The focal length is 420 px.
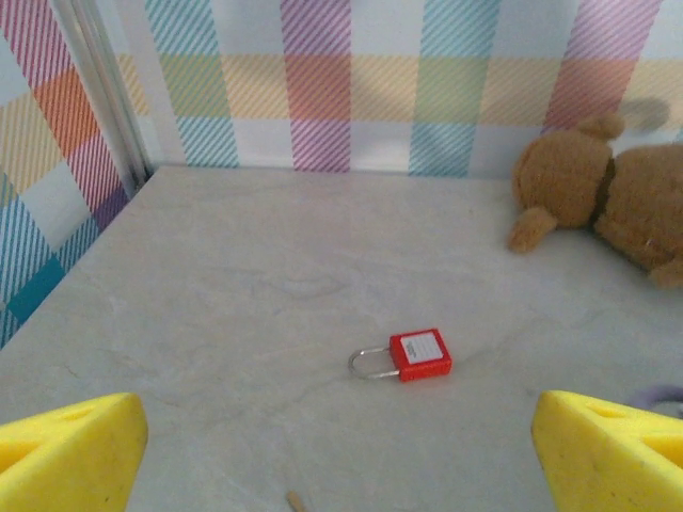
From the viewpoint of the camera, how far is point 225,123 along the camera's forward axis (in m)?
0.615

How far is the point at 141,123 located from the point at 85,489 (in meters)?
0.658

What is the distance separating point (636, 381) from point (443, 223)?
26.2 centimetres

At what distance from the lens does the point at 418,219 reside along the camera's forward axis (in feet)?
1.777

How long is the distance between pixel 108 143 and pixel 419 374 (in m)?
0.553

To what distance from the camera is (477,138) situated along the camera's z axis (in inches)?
23.05

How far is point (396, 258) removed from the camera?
486 mm

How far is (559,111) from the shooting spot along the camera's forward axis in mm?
550

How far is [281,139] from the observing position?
621mm

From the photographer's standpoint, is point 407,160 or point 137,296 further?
point 407,160

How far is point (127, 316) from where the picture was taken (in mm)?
427

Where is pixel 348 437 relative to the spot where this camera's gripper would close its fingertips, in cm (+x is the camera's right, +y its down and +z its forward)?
(0.9, 10.6, 23.5)

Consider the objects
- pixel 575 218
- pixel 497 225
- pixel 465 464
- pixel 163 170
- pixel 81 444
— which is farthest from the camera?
pixel 163 170

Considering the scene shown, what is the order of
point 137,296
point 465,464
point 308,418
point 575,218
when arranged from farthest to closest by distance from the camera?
point 575,218
point 137,296
point 308,418
point 465,464

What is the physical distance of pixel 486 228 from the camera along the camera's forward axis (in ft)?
1.715

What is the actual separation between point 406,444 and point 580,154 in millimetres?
372

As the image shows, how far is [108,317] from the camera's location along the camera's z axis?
16.79 inches

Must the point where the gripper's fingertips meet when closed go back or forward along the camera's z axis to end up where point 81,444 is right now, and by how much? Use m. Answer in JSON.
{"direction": "back", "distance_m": 0.021}

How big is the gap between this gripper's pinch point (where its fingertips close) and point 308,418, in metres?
0.267

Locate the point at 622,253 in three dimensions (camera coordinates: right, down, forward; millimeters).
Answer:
(334, -5, 483)

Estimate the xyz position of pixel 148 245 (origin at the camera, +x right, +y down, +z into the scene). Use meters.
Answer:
(-0.229, -0.014, 0.513)

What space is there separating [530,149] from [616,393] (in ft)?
0.953

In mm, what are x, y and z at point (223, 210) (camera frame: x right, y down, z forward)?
(-151, -63, 566)

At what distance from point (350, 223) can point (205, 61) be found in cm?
29.5

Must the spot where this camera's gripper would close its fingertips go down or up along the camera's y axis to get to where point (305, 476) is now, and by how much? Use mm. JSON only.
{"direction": "down", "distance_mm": 126}

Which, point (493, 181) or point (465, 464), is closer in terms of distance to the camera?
point (465, 464)

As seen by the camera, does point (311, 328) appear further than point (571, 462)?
Yes
